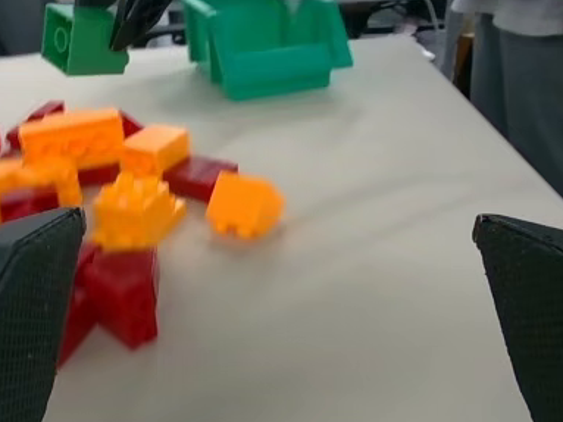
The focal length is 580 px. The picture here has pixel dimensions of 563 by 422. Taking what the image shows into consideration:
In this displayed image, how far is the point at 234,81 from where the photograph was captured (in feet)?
1.774

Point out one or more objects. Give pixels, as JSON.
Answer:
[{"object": "dark office chair", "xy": [6, 0]}]

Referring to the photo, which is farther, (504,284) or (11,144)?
(11,144)

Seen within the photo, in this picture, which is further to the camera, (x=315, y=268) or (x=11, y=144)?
(x=11, y=144)

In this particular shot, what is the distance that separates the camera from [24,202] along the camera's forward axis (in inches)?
11.28

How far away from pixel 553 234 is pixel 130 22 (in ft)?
0.872

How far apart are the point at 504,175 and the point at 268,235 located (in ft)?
0.605

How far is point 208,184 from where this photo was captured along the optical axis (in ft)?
1.144

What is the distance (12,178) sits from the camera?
309 mm

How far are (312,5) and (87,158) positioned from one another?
384 mm

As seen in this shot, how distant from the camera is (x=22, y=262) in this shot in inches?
2.83

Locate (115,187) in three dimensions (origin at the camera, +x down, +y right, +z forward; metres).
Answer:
(-0.013, -0.091, 0.312)

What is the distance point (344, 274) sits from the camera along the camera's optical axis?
289 mm

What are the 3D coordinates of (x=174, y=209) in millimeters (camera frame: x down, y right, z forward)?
(-1, -62, 328)

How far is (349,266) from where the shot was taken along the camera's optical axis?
0.964ft

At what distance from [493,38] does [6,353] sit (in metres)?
1.012

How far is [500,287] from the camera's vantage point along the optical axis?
98 mm

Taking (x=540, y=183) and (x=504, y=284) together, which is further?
(x=540, y=183)
